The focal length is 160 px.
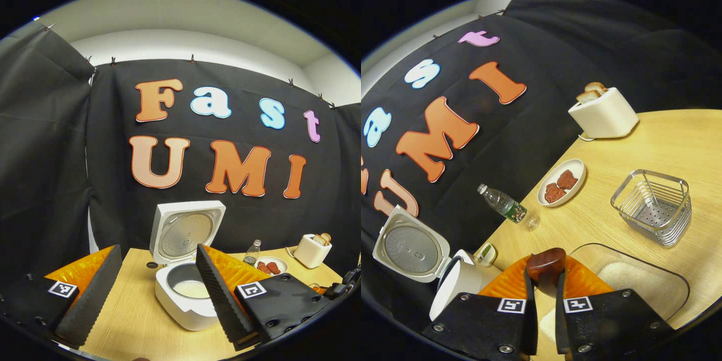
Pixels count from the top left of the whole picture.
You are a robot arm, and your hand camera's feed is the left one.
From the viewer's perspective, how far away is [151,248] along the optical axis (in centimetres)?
43.6

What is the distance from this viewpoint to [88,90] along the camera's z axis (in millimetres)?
763

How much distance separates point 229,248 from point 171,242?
0.620m

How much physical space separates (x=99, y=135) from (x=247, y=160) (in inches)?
34.31

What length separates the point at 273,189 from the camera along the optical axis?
2.782 feet

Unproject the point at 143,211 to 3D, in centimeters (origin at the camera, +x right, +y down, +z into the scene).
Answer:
(-21.1, 20.7, 90.9)

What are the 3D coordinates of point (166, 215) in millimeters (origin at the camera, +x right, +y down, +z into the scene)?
(-34, 98, 386)

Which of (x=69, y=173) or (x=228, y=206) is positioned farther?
(x=228, y=206)

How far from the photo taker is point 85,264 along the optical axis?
3.70 inches

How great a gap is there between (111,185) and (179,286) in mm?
737

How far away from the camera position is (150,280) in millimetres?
562

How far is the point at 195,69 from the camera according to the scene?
31.00 inches

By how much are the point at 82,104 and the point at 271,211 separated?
53.80 inches

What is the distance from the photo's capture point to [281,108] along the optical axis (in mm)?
795

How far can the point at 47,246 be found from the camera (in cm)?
49.0

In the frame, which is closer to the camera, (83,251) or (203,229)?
(203,229)

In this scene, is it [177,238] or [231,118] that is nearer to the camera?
[177,238]
